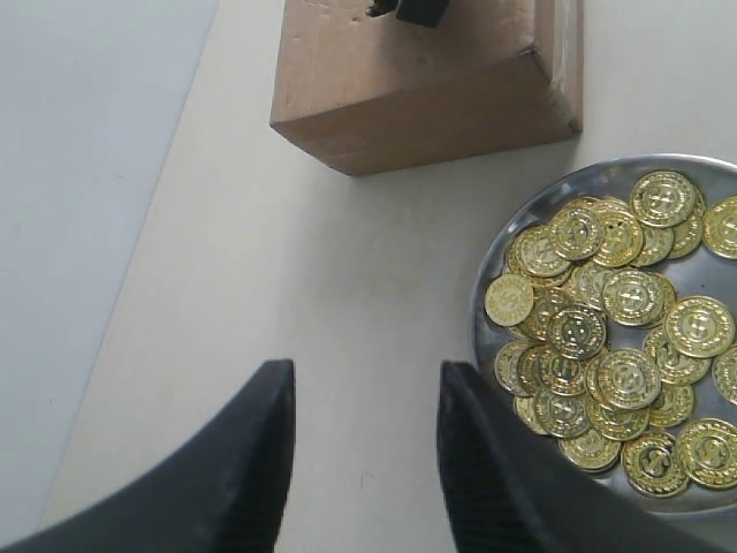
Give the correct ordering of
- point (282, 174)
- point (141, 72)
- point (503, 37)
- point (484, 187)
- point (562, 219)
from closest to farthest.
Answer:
point (503, 37), point (562, 219), point (484, 187), point (282, 174), point (141, 72)

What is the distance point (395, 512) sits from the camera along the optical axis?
0.393 m

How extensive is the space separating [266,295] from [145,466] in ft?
0.696

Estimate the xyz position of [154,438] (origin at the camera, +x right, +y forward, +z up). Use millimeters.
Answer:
(-207, 559, -183)

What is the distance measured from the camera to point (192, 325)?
0.569 m

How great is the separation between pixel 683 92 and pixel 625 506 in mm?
352

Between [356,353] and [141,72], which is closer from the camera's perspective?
[356,353]

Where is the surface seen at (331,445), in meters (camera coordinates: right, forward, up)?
(-0.027, 0.438, -0.149)

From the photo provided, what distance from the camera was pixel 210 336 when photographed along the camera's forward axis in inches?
21.64

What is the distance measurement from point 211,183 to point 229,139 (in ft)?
0.167

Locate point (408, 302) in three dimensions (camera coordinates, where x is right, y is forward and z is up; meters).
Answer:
(0.032, 0.429, -0.039)

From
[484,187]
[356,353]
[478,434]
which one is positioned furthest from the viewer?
[356,353]

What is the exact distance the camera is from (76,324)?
62.7 centimetres

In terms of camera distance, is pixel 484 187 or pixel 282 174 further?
pixel 282 174

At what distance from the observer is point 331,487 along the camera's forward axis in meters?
0.428

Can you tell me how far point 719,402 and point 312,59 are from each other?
0.326 meters

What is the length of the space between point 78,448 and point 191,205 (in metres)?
0.294

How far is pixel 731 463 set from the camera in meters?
0.289

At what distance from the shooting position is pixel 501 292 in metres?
0.373

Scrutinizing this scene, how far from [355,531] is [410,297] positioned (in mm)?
171

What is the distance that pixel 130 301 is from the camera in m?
0.642

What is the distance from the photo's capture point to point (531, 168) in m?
0.399
